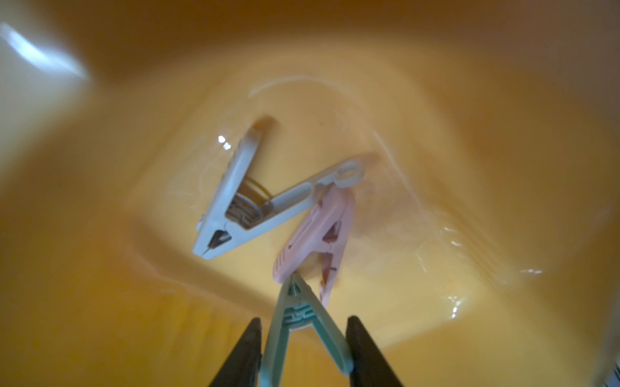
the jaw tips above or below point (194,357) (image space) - above
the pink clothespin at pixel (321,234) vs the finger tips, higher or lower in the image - higher
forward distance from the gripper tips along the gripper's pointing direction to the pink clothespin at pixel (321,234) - 1.9 cm
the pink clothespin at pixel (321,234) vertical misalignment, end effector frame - up: 3.2 cm
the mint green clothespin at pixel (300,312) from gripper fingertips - 0.6 cm
